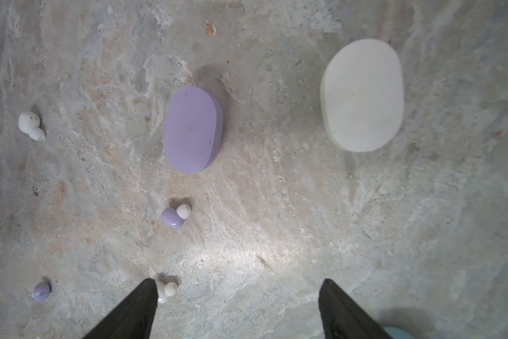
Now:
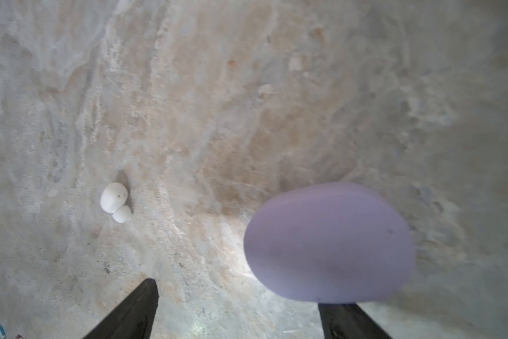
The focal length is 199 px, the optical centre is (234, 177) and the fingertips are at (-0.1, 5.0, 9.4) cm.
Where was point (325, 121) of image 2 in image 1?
[129, 36]
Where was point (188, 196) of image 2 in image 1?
[77, 106]
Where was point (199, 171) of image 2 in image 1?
[80, 86]
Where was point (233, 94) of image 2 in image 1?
[87, 33]
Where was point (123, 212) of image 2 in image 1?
[37, 131]
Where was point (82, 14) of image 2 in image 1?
out of view
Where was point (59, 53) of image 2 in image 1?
out of view
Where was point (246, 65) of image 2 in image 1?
[89, 15]
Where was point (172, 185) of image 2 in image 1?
[67, 102]
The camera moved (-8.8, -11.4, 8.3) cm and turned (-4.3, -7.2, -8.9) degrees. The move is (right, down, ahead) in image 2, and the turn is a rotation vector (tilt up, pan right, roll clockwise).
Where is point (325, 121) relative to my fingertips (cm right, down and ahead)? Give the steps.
In image 1: (129, 36)
Lens distortion: small
Corrected for the turn = (129, 36) rotated by (4.3, 7.2, 8.9) degrees = (178, 7)
Shift in x = 178 - 325 = -147 px
Pixels from centre = 178 - 234 = -56 px
Depth = (focal length * move right - pixels from centre * move ahead) / shift = (199 * (-8.8) - (-56) * 8.3) / (-147) = (-1751.2 - (-464.8)) / (-147) = -1286.4 / (-147) = 8.8 cm
Right of the camera ~ 4.0 cm
Down from the camera ~ -2.3 cm
From the fingertips = (right, down, depth) - fingertips = (4.0, -2.3, 8.8) - (-0.1, 5.0, 9.4) = (4.1, -7.3, -0.6) cm
Between the fingers? no
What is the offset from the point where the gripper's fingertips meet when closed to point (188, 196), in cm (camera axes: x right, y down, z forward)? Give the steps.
In image 1: (77, 106)
Lens distortion: small
Corrected for the turn = (77, 106) rotated by (4.3, 7.2, 8.9) degrees = (123, 75)
Shift in y = 75 - 196 = -121 px
Pixels from centre = 75 - 177 = -102 px
Depth = (focal length * move down - pixels from centre * move ahead) / shift = (199 * (-11.4) - (-102) * 8.3) / (-121) = (-2268.6 - (-846.6)) / (-121) = -1422 / (-121) = 11.8 cm
Right of the camera = (x - centre x) * depth / focal length = (188 - 234) * 11.8 / 199 = -2.7 cm
Down from the camera = (y - centre y) * depth / focal length = (196 - 177) * 11.8 / 199 = 1.1 cm
From the fingertips = (right, down, depth) - fingertips = (-2.7, 1.1, 11.8) - (-0.1, 5.0, 9.4) = (-2.6, -3.9, 2.4) cm
Between the fingers? no
